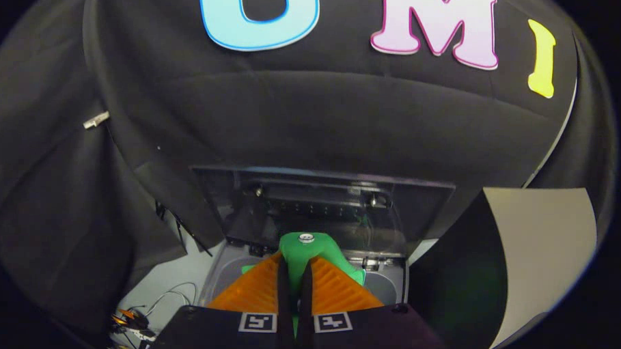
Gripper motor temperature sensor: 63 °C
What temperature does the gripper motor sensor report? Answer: The gripper motor sensor reports 63 °C.
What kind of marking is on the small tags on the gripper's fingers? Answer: The tags have a blocky black and white pattern.
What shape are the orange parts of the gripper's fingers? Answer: The orange parts are roughly triangular.
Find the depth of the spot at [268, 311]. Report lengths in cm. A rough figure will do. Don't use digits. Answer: Eight centimetres
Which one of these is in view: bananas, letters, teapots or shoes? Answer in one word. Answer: Letters
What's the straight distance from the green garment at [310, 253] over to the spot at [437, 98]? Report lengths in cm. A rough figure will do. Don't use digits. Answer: Fifty-three centimetres
